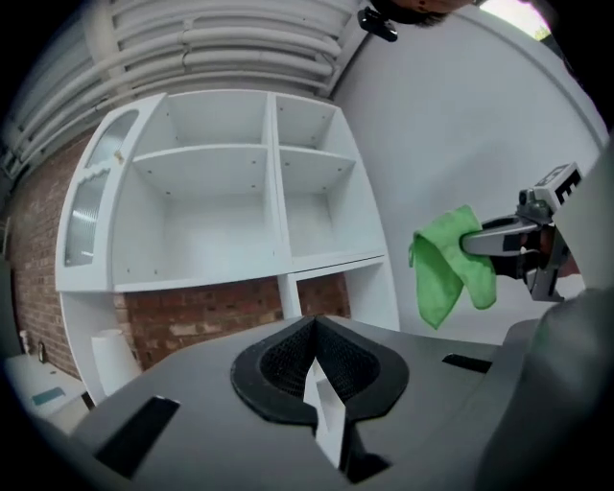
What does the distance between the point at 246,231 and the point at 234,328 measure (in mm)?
379

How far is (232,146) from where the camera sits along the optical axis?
30.4 cm

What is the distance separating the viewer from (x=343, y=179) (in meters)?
0.522

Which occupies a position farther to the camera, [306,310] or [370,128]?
[370,128]

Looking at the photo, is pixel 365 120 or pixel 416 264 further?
pixel 365 120

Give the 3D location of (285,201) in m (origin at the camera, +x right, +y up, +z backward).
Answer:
(-0.107, 0.171, -0.583)

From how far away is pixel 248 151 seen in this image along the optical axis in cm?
33.5

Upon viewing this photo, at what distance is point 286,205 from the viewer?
58.2cm

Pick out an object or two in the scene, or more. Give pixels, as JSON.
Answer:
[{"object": "cloth", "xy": [447, 268]}]

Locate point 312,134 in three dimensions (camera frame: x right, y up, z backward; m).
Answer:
(0.004, 0.542, -0.627)

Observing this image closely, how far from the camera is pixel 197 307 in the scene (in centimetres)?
44.4

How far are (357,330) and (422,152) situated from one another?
762mm

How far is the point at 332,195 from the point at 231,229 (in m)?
0.431

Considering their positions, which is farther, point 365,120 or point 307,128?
point 365,120

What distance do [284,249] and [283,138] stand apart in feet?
2.039

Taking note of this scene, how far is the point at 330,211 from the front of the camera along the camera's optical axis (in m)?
0.640

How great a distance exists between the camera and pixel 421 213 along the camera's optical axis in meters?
0.551

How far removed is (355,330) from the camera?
0.268 feet
